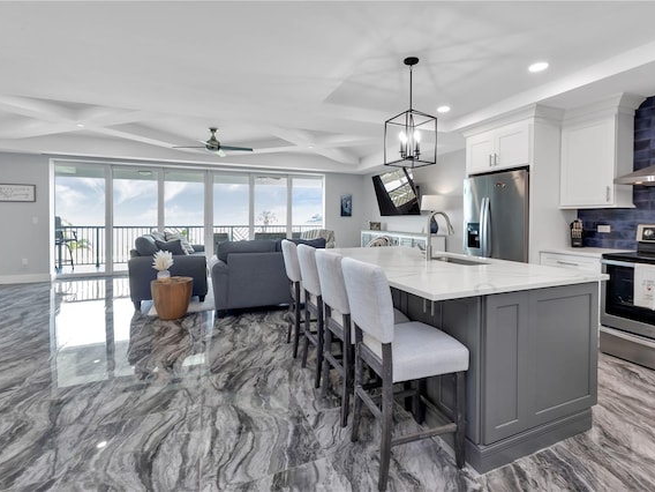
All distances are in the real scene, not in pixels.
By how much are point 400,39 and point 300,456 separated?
2.68 m

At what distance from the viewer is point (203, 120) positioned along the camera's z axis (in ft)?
17.5

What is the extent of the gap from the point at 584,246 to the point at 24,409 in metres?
4.95

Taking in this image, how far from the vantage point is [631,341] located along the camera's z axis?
2.87 meters

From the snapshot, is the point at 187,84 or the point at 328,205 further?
the point at 328,205

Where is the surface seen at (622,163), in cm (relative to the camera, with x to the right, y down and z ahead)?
(273, -76, 324)

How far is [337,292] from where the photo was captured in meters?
2.01

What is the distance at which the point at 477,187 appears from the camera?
4.23 meters

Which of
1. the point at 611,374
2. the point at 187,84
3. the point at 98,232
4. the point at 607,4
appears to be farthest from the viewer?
the point at 98,232

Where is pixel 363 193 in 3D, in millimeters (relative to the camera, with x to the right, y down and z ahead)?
(941, -1342, 9256)

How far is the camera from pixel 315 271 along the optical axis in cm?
248

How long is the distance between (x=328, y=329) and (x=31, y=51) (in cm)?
293

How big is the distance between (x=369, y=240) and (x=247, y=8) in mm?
6640

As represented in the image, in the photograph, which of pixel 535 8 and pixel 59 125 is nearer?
pixel 535 8

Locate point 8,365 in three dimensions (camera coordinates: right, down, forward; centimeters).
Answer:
(-252, 95, 299)

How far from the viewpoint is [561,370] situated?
1842 mm

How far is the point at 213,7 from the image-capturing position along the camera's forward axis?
2.19m

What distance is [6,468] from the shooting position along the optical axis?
1772 millimetres

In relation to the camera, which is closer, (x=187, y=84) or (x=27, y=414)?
(x=27, y=414)

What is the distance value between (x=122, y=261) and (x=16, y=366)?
5.92m

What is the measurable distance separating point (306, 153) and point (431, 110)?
4.12 meters

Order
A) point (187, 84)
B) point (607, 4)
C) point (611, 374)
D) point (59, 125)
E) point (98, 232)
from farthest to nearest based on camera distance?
point (98, 232) > point (59, 125) > point (187, 84) > point (611, 374) > point (607, 4)

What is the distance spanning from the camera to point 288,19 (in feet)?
7.54
